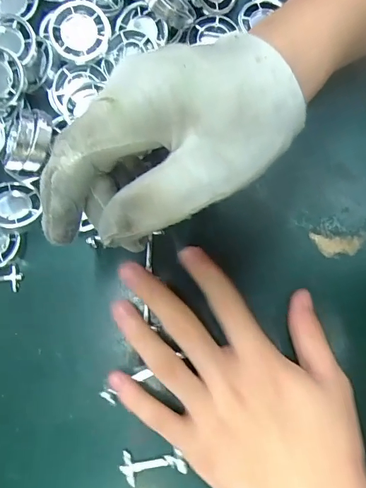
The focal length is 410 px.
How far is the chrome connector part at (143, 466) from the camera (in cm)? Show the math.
Endpoints: (120, 471), (180, 455)
Physical size: about 3.8 cm
Apparent size = sqrt((180 - 120)^2 + (471 - 455)^2) = 62 px
Distance from the camera = focal length * physical size / apparent size = 410 * 3.8 / 62 = 25.1 cm
